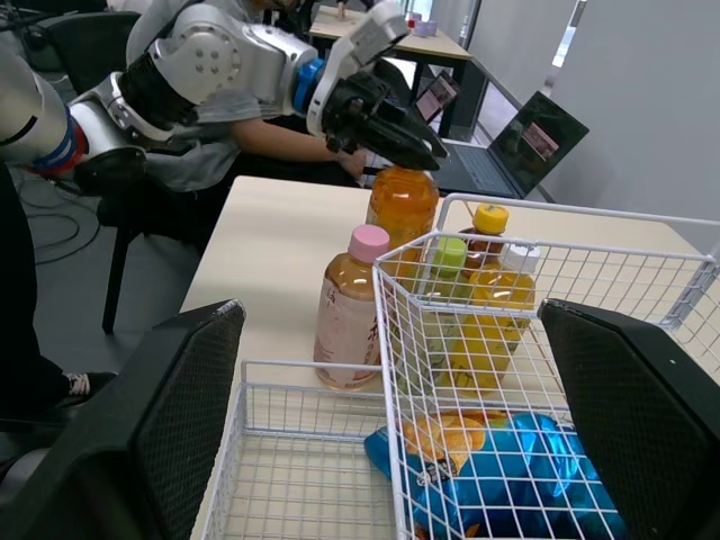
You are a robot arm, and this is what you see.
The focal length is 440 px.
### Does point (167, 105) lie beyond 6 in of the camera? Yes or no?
yes

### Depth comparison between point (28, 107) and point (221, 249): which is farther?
point (221, 249)

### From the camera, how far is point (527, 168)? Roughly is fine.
~41 in

